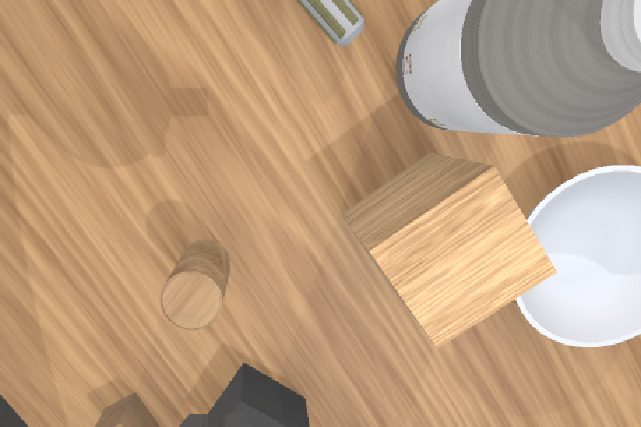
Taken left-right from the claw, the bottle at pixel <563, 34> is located 10.0 cm to the right.
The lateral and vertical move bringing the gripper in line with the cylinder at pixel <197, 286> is 1.5 cm to the left and 0.2 cm up.
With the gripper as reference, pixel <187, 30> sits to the left.
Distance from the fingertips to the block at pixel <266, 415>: 14.7 cm.
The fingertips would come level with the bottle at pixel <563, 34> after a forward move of 3.8 cm.
